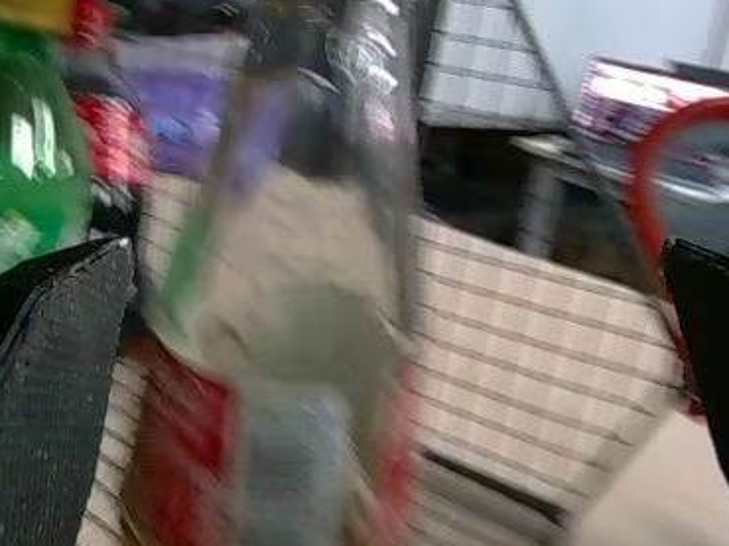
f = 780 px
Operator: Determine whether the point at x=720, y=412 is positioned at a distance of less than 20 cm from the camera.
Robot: yes
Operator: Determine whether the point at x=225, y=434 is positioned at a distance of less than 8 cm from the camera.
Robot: no
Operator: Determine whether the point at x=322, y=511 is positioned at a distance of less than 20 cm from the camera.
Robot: yes
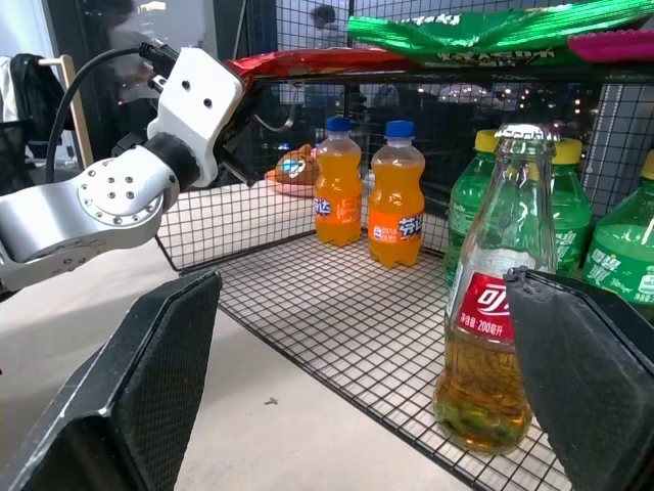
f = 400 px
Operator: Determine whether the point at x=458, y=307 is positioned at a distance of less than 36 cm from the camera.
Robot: yes
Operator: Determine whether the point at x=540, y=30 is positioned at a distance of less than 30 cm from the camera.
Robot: yes
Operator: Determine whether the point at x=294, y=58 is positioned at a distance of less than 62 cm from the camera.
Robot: yes
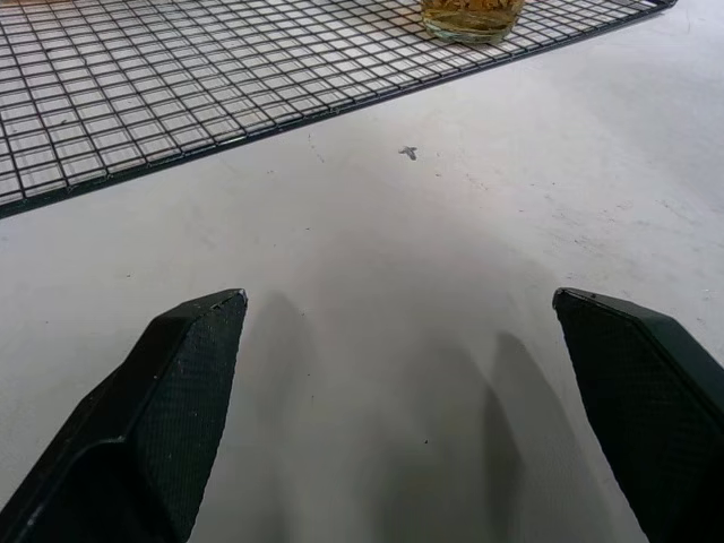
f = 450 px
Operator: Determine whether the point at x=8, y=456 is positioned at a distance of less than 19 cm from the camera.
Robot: yes
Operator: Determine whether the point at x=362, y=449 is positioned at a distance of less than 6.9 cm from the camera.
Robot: no
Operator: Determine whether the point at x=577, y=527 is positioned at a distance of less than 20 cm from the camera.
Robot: yes
